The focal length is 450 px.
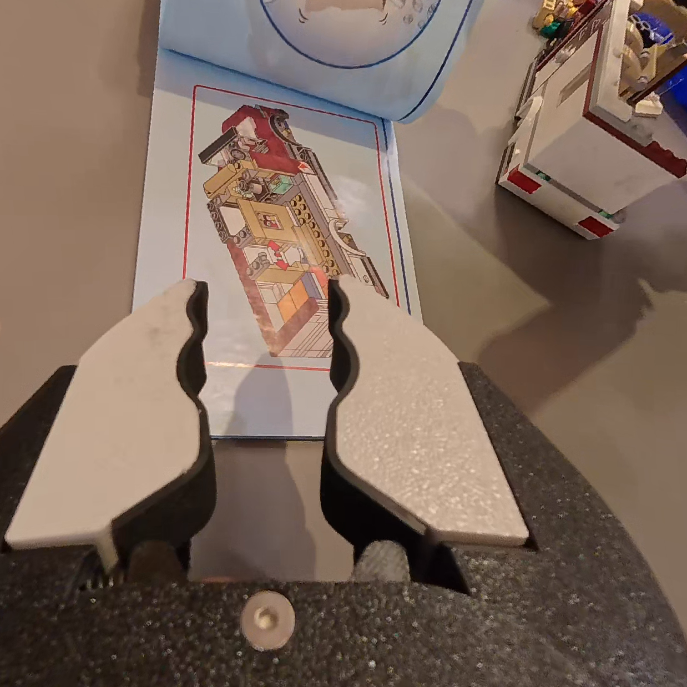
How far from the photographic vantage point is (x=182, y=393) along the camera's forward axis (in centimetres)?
8.2

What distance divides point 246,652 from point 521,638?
0.098 feet

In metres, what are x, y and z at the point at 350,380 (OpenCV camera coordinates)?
(0.000, 0.007, 0.094)

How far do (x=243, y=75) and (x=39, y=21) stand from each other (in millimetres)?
97

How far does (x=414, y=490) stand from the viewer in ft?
0.237

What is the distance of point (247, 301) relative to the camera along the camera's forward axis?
7.08 inches

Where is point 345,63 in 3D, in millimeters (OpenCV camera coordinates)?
(-1, -132, 205)

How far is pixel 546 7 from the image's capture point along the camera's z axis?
344 millimetres

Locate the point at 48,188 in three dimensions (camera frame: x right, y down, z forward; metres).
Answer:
(-0.120, -0.063, 0.159)

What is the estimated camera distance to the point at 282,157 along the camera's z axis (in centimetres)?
21.0

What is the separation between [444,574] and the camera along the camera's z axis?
6.7 centimetres

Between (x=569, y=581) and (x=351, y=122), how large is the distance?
0.747 feet

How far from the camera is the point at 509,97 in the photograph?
310 mm

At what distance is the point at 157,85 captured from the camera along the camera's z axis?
0.191 meters

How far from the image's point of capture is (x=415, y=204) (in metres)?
0.243
